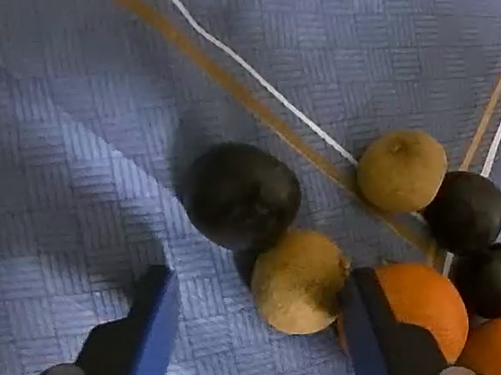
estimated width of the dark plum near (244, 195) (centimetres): 2.8
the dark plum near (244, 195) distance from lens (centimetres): 11.7
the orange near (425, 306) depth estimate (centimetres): 12.4
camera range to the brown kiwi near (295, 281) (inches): 4.8
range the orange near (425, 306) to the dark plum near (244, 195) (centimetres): 5.5
